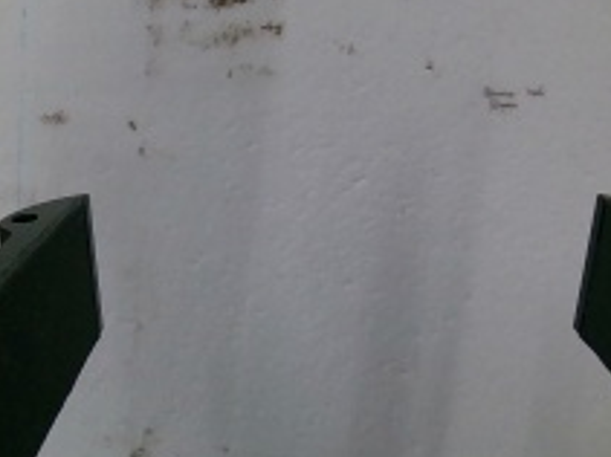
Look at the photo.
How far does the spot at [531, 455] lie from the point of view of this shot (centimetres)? 17.3 centimetres
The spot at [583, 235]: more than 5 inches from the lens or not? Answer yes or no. Yes
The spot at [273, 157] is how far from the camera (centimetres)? 17.6 centimetres
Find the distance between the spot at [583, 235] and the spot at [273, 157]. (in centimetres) 8.7 centimetres
